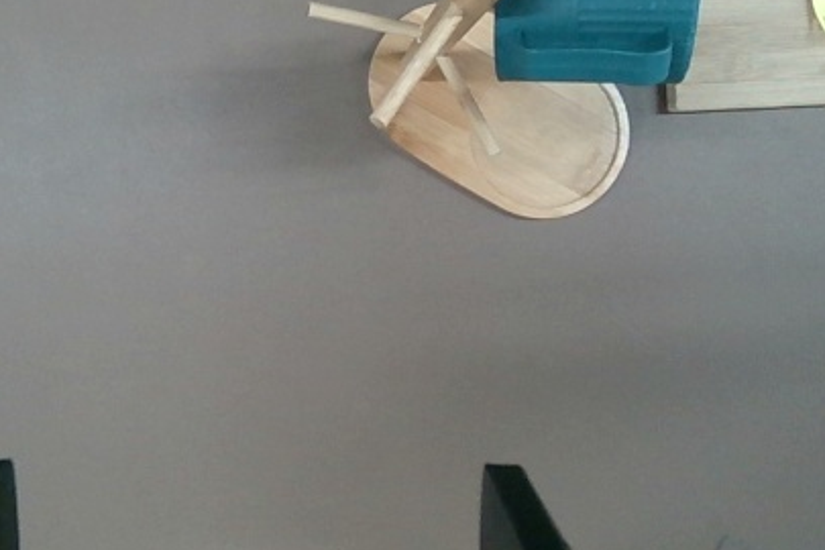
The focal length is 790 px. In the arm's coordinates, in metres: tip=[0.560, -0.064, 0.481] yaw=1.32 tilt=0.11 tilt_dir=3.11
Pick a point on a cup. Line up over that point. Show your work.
Cup: pixel (597, 1)
Where the gripper would land: (302, 301)
Gap right in the image ≈ 0.152 m
Gap up in the image ≈ 0.167 m
Image right, in the arm's axes = (cos(yaw), sin(yaw)) = (cos(1.32), sin(1.32)) = (0.248, 0.969)
Image up, in the arm's axes = (-sin(yaw), cos(yaw)) = (-0.969, 0.248)
Move = gap right × image right + gap up × image up = 0.152 × (0.248, 0.969) + 0.167 × (-0.969, 0.248) = (-0.124, 0.189) m
Goal = tip + move = (0.560, -0.064) + (-0.124, 0.189) = (0.436, 0.125) m
Length of the move = √((-0.124)² + 0.189²) = 0.226 m
Lined up already (within 0.02 m)? 0.226 ≥ 0.02, so no
